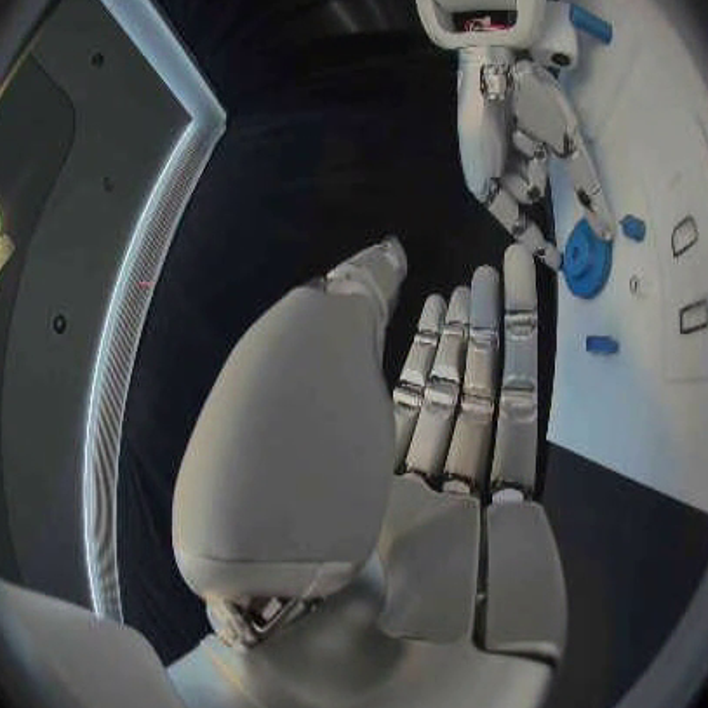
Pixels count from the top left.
The estimated depth of the spot at [152, 195] from the camera is 768 mm.
From the lens, the spot at [152, 200] is about 772 mm away.
The spot at [159, 202] has a depth from the camera of 801 mm.
